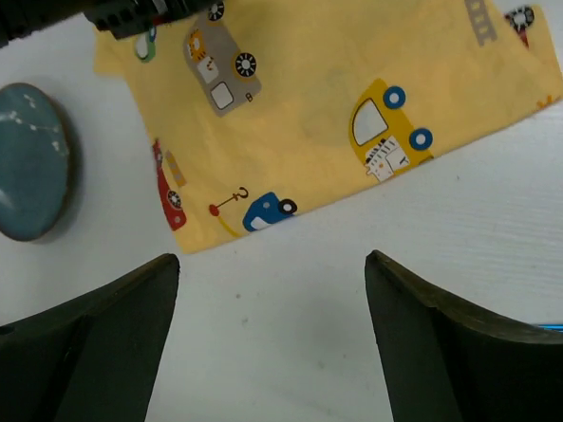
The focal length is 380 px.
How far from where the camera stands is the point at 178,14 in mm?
211

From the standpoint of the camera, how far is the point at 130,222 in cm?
45.6

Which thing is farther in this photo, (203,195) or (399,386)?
(203,195)

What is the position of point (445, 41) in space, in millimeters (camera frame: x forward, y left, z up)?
(294, -130, 135)

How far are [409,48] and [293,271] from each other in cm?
22.1

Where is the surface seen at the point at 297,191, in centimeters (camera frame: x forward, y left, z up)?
(35.6, -1.5, 1.9)

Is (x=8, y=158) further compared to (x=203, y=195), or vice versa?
(x=8, y=158)

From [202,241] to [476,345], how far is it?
366 millimetres

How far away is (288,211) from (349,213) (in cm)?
6.1

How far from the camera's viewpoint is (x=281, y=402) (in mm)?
378

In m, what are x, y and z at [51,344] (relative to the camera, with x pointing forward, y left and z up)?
(0.069, 0.043, -0.025)

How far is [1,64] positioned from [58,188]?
0.772 feet

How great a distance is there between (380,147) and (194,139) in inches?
7.86

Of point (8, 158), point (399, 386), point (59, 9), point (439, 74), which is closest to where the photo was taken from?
point (399, 386)

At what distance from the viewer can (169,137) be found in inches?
16.57

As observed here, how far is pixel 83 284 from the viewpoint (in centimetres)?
50.1

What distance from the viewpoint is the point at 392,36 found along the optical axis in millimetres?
311

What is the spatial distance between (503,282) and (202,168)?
0.30 metres

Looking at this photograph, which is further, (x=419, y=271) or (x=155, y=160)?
(x=155, y=160)

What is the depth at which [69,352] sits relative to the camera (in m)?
0.07

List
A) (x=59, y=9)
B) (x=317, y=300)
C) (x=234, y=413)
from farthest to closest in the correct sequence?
(x=234, y=413)
(x=317, y=300)
(x=59, y=9)

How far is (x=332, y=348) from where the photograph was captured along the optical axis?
1.148ft

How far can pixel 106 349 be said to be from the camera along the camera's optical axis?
9.0cm
